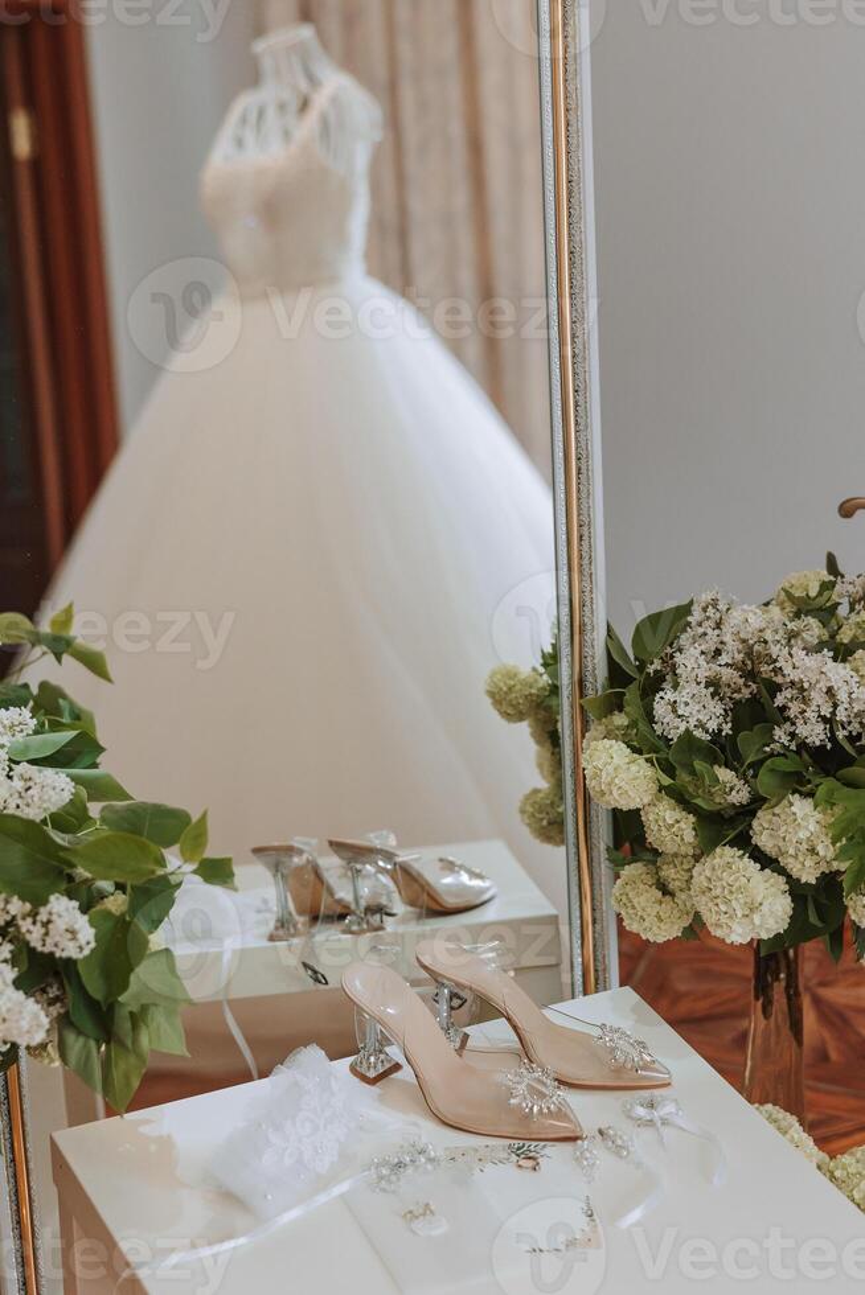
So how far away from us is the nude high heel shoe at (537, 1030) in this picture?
Around 62.2 in.
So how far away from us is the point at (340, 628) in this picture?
Around 72.0 in.
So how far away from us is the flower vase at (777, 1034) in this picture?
Around 67.9 in.
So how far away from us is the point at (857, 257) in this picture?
Around 71.4 in.
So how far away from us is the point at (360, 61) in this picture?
Around 72.1 in.
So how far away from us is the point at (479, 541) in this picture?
Around 72.2 in.
